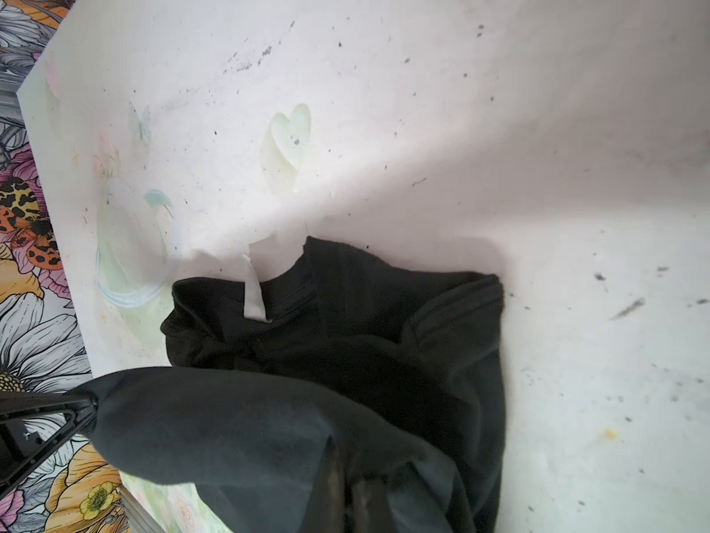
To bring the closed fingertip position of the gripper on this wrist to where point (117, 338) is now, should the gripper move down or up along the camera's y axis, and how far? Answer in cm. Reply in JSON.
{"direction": "down", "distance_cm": 4.8}

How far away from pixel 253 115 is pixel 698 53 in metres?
0.207

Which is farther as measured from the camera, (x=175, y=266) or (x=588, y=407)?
(x=175, y=266)

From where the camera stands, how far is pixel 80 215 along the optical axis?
1.392 feet

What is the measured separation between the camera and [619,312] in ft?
0.384

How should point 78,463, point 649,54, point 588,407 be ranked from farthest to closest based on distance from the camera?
point 78,463 > point 588,407 > point 649,54

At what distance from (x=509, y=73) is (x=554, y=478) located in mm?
170

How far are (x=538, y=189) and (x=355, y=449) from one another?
116 millimetres

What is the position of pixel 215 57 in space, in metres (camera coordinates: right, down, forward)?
(-0.099, -0.137, 0.214)

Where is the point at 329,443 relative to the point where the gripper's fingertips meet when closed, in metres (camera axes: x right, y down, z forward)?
(-0.004, -0.007, -0.008)

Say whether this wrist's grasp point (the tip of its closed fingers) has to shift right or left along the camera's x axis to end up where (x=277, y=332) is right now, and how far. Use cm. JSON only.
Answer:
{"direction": "left", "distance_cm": 5.4}

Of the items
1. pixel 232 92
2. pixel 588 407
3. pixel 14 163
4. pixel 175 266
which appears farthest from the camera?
pixel 14 163

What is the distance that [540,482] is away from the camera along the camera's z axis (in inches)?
5.65

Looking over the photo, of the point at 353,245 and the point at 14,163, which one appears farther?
the point at 14,163

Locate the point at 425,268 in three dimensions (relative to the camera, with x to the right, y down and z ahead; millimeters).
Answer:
(37, 1, 157)

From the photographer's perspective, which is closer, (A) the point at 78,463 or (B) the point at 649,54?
(B) the point at 649,54

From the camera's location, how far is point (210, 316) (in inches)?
10.28

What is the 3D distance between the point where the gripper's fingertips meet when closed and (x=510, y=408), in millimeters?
96

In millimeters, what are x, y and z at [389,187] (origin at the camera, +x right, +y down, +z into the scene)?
(18, -38, 160)

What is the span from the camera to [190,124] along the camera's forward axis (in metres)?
0.243

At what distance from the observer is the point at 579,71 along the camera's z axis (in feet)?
0.370

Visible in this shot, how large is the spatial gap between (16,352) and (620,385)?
814 mm

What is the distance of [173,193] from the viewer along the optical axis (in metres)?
0.278

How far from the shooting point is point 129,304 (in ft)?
1.270

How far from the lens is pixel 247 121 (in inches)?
8.18

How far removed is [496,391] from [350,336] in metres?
0.078
